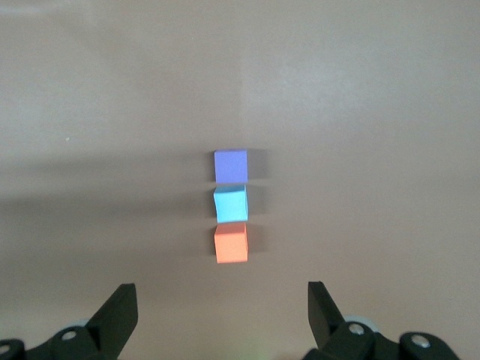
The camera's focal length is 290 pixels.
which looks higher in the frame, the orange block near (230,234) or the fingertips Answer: The orange block near (230,234) is higher in the frame.
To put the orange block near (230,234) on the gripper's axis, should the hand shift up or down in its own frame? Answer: Shift down.
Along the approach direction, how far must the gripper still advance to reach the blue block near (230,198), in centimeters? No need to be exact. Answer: 42cm from the fingertips.
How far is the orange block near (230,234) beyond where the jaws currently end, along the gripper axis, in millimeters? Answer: 417mm from the fingertips.
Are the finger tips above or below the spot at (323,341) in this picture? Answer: The finger tips appear above the spot at (323,341) in the picture.
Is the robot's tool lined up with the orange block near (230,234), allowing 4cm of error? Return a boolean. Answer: false
